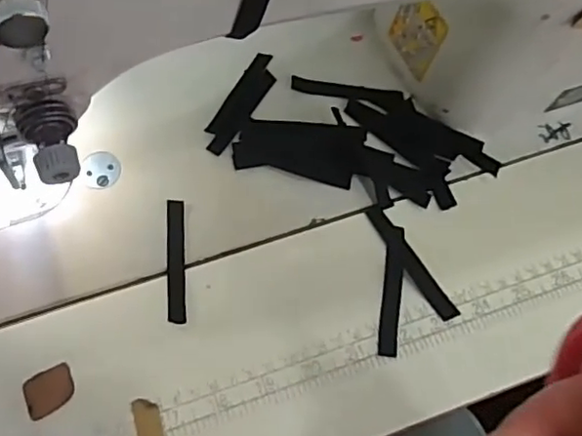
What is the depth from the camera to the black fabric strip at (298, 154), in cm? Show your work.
Edges: (233, 143), (361, 166)
Actual size across the view ≈ 8.1 cm
Size in pixels = √((361 - 233)² + (166 - 143)²) = 130 px
Focal length ≈ 610 px
Depth = focal length × actual size / size in pixels = 610 × 8.1 / 130 = 38.0 cm
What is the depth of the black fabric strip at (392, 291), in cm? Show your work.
Edges: (396, 228), (387, 357)
Actual size across the view ≈ 7.2 cm
Size in pixels = √((396 - 387)² + (357 - 228)²) = 129 px
Depth = focal length × actual size / size in pixels = 610 × 7.2 / 129 = 34.0 cm
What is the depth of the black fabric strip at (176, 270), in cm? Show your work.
Edges: (174, 200), (177, 324)
Actual size across the view ≈ 7.1 cm
Size in pixels = √((177 - 174)² + (324 - 200)²) = 124 px
Depth = focal length × actual size / size in pixels = 610 × 7.1 / 124 = 34.9 cm
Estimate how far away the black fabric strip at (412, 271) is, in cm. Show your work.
Edges: (373, 206), (451, 319)
Actual size across the view ≈ 7.8 cm
Size in pixels = √((451 - 373)² + (319 - 206)²) = 137 px
Depth = focal length × actual size / size in pixels = 610 × 7.8 / 137 = 34.7 cm
